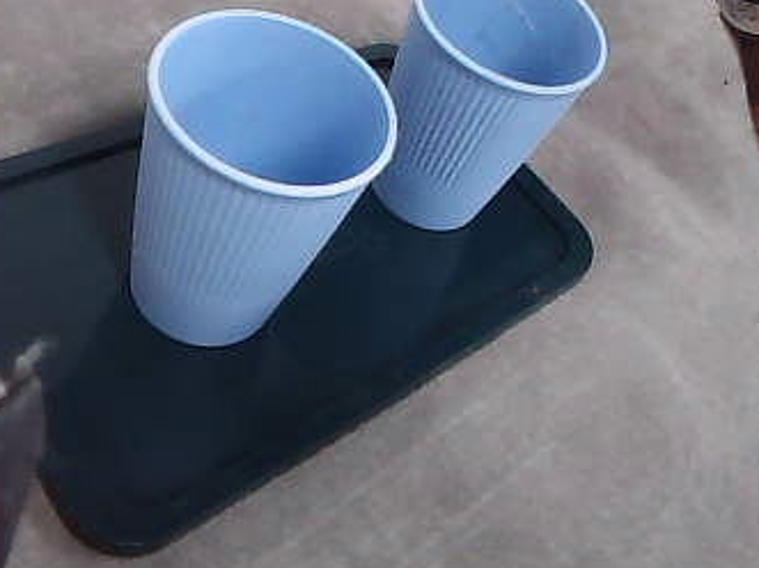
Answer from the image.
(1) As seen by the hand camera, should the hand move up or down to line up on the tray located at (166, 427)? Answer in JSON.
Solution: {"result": "down"}
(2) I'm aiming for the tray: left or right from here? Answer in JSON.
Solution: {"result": "left"}
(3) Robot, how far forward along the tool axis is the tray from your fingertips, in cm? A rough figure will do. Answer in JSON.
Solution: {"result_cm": 20}
